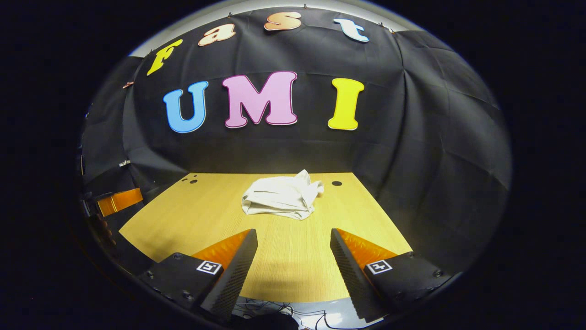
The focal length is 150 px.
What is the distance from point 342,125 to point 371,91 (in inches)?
9.11

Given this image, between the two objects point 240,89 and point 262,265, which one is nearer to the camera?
point 262,265

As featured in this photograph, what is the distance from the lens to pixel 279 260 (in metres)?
0.247

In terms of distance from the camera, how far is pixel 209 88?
0.469m

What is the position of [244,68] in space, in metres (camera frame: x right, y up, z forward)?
(-0.199, 0.457, 0.437)

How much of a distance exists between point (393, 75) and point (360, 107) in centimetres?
28.7

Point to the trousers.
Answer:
[280, 196]

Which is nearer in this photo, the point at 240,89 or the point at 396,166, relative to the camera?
the point at 240,89

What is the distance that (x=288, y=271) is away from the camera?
0.726 ft

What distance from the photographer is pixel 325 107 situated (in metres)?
0.541

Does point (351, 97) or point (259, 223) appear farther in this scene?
point (351, 97)

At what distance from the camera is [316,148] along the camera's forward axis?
2.148 feet

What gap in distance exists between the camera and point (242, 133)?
1.994 ft

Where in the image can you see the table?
(183, 220)

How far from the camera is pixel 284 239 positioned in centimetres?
30.6

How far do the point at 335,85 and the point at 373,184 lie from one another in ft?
2.079

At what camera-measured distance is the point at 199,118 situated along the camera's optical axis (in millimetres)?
543

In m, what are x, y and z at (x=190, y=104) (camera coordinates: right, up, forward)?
(-0.485, 0.342, 0.496)

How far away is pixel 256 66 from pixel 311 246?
0.706 meters
